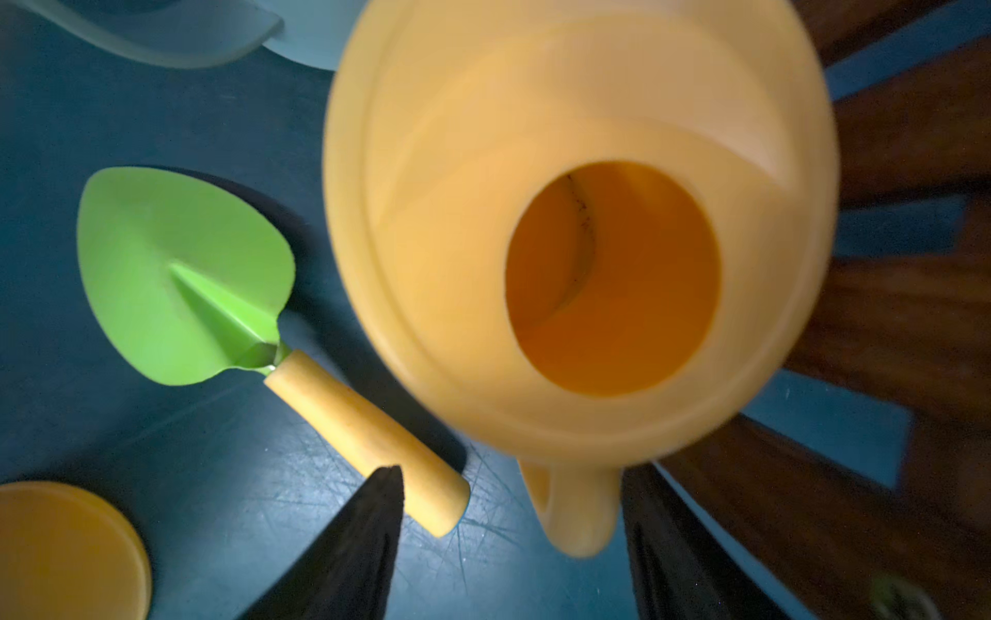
approach-axis distance from the fingertips to the green trowel (centimeters): 7
the green trowel left/right from fingers (centimeters): 13 to the left
